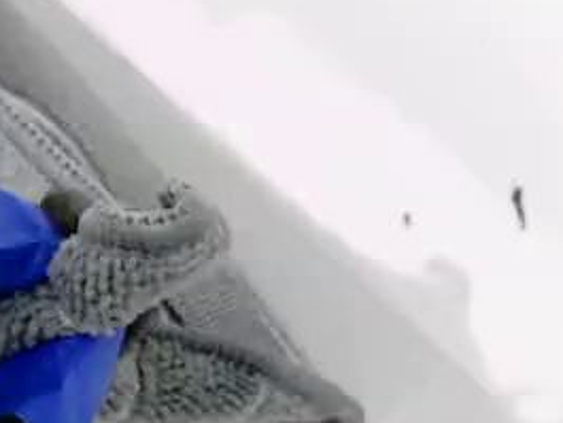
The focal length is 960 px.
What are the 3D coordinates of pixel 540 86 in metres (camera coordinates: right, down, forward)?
(0.047, -0.023, 0.180)

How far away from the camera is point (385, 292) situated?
0.20 m

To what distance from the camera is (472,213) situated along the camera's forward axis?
191 mm

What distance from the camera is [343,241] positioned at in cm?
20.1

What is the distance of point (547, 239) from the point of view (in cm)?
18.7

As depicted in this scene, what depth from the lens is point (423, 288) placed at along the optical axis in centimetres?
19.8

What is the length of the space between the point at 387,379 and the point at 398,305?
0.02 meters

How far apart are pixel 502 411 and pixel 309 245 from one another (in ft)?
0.17

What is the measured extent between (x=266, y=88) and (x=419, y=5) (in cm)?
3.5

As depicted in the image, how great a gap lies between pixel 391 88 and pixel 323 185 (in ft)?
0.08

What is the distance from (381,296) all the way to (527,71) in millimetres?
54

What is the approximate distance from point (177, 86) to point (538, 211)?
77 mm

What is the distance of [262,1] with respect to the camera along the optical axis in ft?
0.63

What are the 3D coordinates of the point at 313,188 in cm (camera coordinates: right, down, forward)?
(0.7, -0.5, 20.0)

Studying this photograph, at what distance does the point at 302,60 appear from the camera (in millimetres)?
192

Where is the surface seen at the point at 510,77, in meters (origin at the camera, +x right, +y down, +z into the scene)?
(0.042, -0.025, 0.181)

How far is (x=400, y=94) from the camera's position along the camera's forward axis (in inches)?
7.41

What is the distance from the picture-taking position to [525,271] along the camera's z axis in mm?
190
